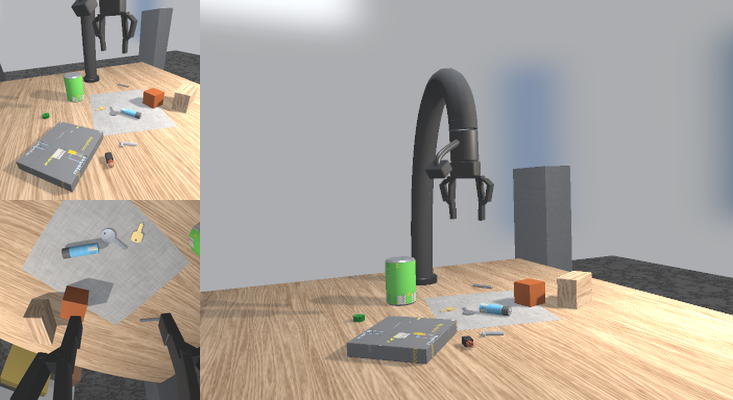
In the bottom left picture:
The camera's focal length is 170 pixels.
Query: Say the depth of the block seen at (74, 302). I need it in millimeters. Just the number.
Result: 336
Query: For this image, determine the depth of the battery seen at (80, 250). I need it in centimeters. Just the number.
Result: 29.8
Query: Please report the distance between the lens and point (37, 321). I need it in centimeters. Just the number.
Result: 35.3
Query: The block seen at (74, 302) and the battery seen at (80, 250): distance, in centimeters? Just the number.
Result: 10.5
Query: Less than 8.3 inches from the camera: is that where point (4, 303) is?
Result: no
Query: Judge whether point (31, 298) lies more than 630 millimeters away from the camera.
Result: no
